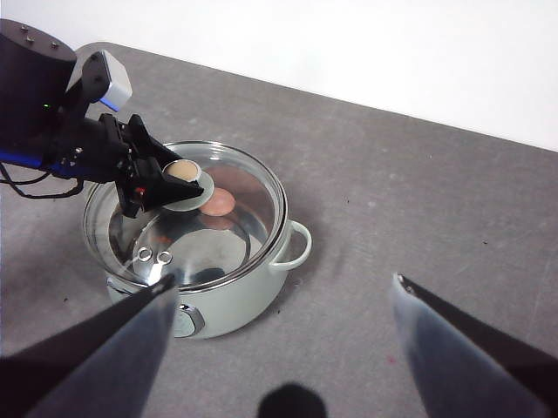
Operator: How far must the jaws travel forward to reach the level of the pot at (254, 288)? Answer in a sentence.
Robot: Along where the gripper points, the separation between its tips and the pot at (254, 288) is 10.8 inches.
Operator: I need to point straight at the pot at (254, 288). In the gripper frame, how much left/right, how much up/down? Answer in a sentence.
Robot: The sideways and vertical offset from the gripper's axis to the pot at (254, 288) is 1.4 inches to the left and 7.1 inches down.
